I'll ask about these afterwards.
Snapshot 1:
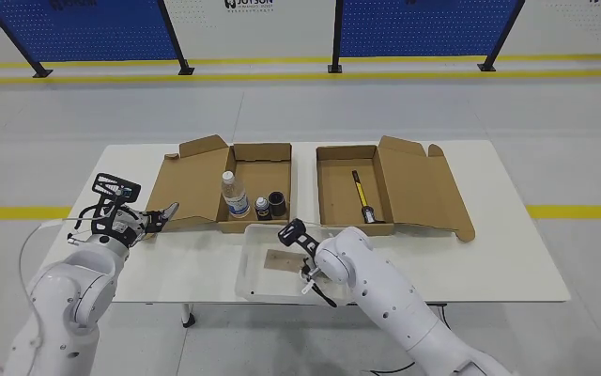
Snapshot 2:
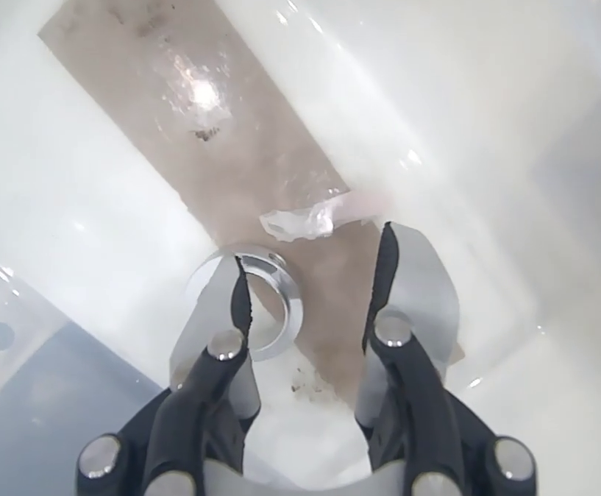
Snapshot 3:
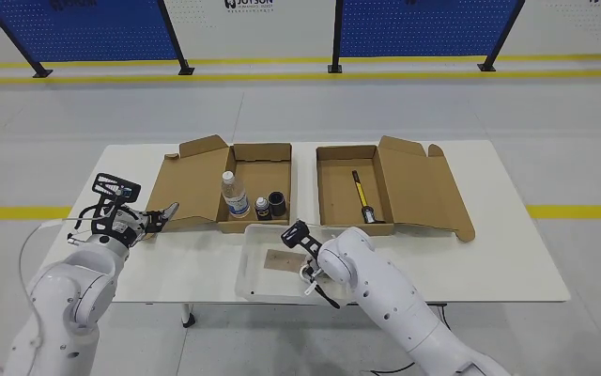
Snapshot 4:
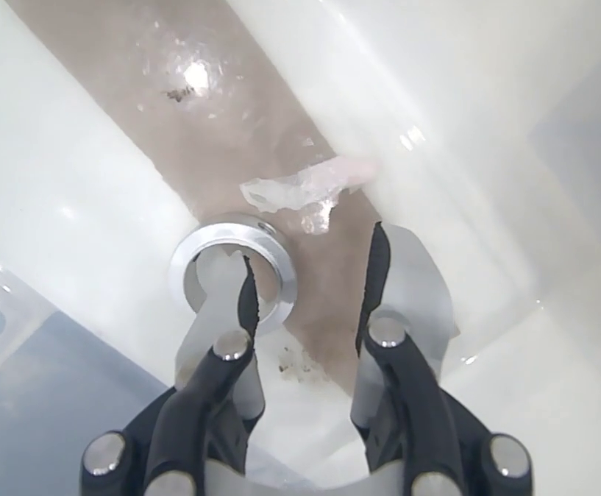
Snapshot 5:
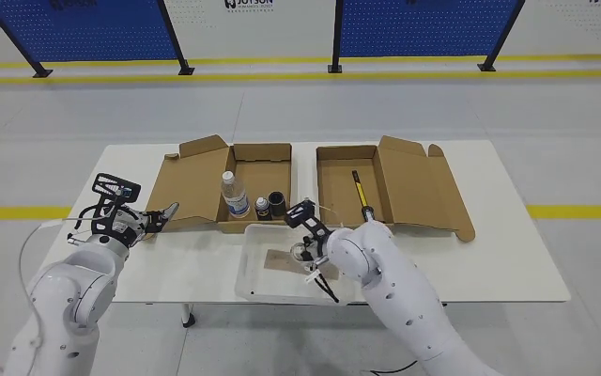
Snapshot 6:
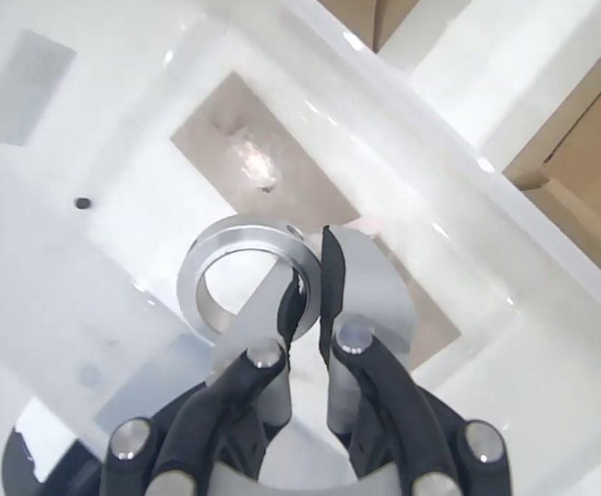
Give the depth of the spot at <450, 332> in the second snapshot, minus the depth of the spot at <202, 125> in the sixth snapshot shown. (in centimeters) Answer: -12.9 centimeters
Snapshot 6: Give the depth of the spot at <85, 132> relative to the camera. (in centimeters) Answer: 23.9 centimeters
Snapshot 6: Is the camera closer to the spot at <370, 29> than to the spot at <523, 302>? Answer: yes
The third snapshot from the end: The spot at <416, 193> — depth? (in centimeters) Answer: 13.7 centimeters
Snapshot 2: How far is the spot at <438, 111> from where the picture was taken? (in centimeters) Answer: 13.4 centimeters
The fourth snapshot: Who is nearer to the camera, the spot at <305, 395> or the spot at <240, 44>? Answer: the spot at <240, 44>
